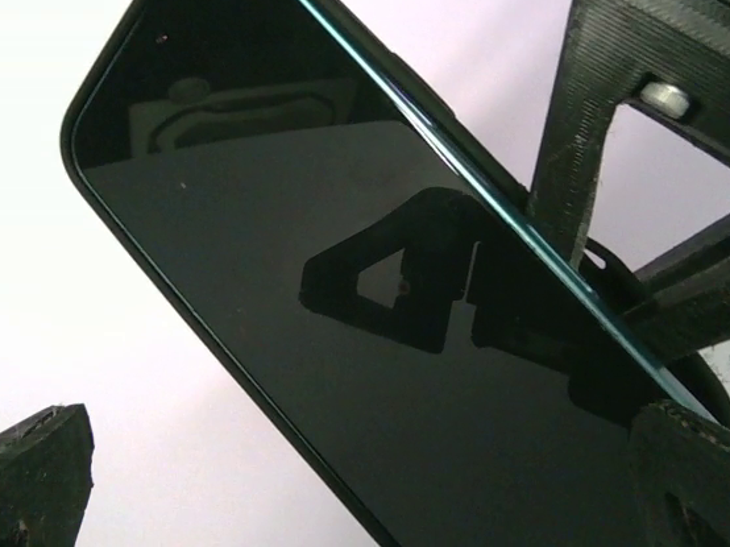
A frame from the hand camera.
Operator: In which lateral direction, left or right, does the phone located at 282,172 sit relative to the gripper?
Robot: Looks like left.
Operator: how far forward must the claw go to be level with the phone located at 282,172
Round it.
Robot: Roughly 0.04 m ahead of the tips.
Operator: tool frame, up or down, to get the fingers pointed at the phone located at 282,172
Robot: Move the gripper up.
